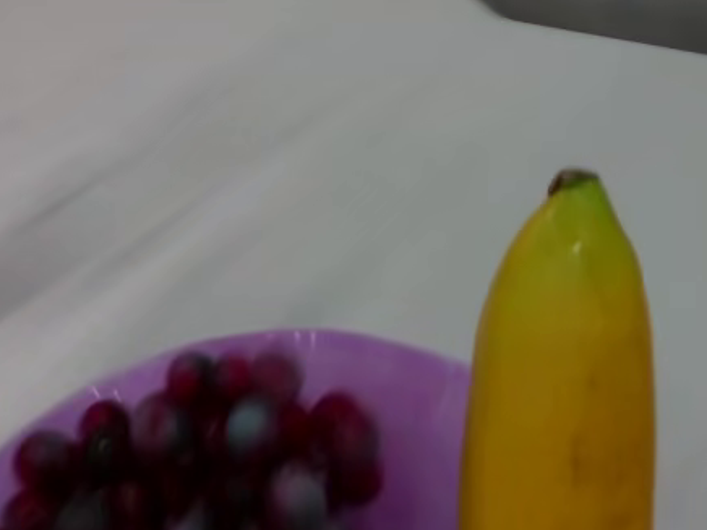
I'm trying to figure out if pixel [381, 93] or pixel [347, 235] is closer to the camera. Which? pixel [347, 235]
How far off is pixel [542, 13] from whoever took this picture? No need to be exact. 62 centimetres
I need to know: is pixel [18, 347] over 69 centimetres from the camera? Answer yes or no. no
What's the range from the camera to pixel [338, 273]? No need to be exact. 43 centimetres
